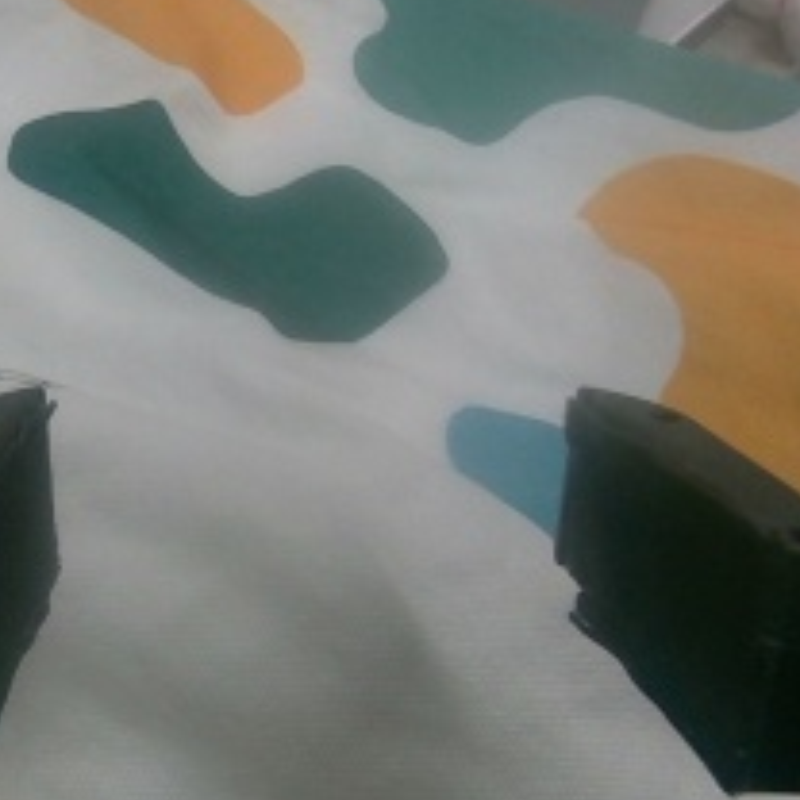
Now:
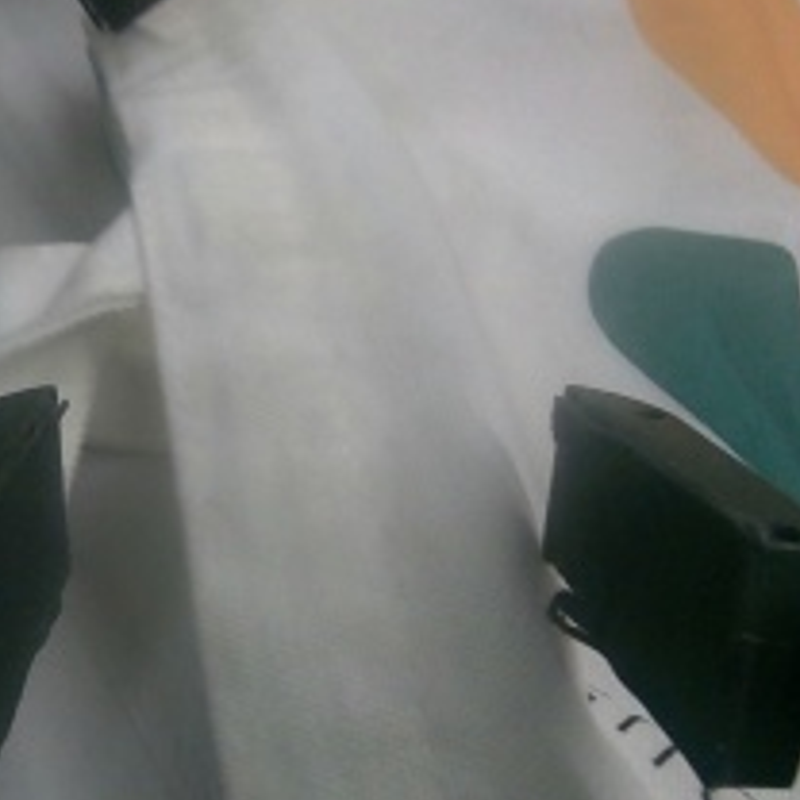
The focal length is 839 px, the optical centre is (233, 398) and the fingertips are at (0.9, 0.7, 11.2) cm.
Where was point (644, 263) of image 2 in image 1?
[50, 132]
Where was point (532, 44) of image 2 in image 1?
out of view
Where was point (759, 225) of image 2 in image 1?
[142, 93]
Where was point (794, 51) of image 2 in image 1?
out of view
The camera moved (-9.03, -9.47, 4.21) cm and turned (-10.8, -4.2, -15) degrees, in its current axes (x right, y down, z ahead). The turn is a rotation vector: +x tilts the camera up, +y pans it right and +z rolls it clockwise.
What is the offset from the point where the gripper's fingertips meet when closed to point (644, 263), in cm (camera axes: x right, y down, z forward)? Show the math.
In image 1: (50, 132)
Lens distortion: small
Corrected for the turn = (50, 132) rotated by (10.8, 4.2, 15) degrees = (202, -84)
Disparity in x = 202 - 644 = -442 px
Pixels from centre = 202 - 233 = -31 px
Depth = (focal length * move right - pixels from centre * move ahead) / disparity = (839 * (-9.03) - (-31) * 4.21) / (-442) = (-7576.17 - (-130.51)) / (-442) = -7445.66 / (-442) = 16.8 cm
Right of the camera = (x - centre x) * depth / focal length = (644 - 233) * 16.8 / 839 = 8.2 cm
Down from the camera = (y - centre y) * depth / focal length = (263 - 398) * 16.8 / 839 = -2.7 cm
From the fingertips = (right, down, depth) - fingertips = (8.2, -2.7, 16.8) - (0.9, 0.7, 11.2) = (7.3, -3.4, 5.6) cm
Is that point where the fingertips would close? no
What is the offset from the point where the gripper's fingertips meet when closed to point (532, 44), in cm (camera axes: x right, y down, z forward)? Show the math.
In image 1: out of view, so can't triangulate
Depth by eye: about 19.6 cm
Right of the camera: about 7.1 cm
Down from the camera: about -8.4 cm
From the fingertips = (right, down, depth) - fingertips = (7.1, -8.4, 19.6) - (0.9, 0.7, 11.2) = (6.2, -9.1, 8.4) cm
Is that point where the fingertips would close? no
